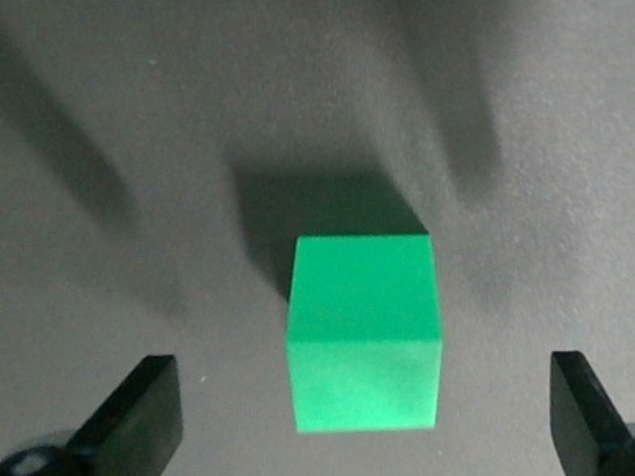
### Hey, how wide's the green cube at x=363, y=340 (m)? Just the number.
0.034

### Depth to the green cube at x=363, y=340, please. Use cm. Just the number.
14.1

